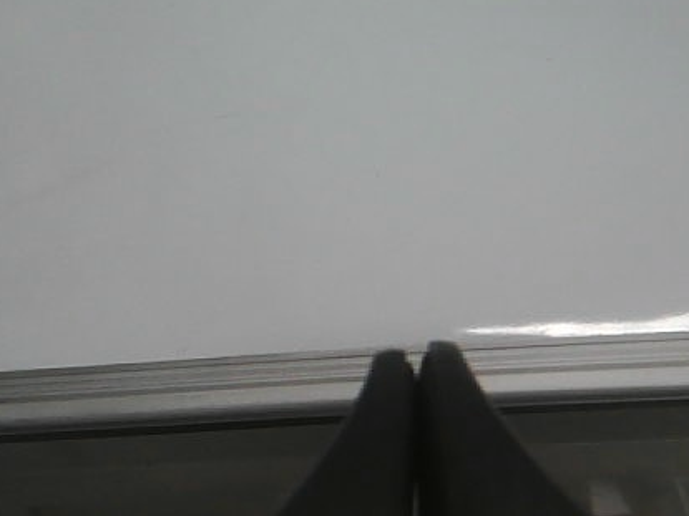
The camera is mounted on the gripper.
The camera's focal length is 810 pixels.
1. Report the depth value at the spot at (608, 191). I need it in mm.
271
2. For the log: distance between the spot at (205, 138) and the spot at (27, 355) in mm?
100
3. Please report the distance between the lens and the spot at (205, 138). I need it in mm.
303
4. Which one's further back, the spot at (583, 249) or the spot at (95, 95)?
spot at (95, 95)
5. Give me the range from the camera to the spot at (27, 355). I need it in mm.
309
